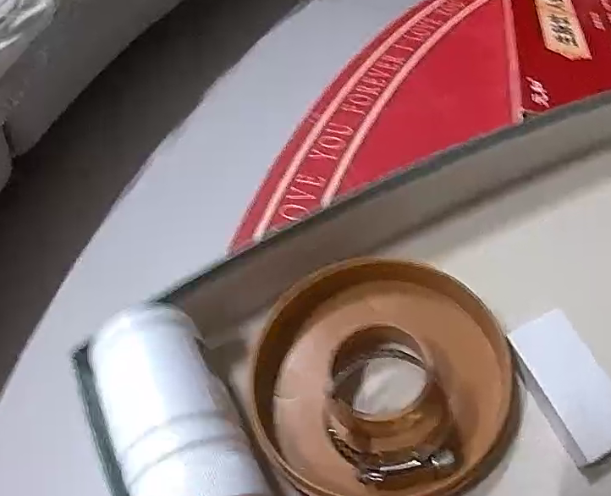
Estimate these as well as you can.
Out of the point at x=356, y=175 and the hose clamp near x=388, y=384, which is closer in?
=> the hose clamp near x=388, y=384
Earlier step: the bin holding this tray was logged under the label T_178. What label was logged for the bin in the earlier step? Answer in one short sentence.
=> The bin was logged under the label T_178.
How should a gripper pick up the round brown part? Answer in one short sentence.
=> Grip it gently by its raised outer rim, keeping clear of the metal clamp in the middle.
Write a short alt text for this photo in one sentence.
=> A shallow open box on a white table holds a round brown part with a metal clamp, a white cylinder and a white block, with something red lying behind it.
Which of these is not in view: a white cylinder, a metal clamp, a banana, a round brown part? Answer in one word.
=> Banana
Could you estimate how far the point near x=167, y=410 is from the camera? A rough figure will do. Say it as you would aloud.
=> one hundred thirty-five millimetres
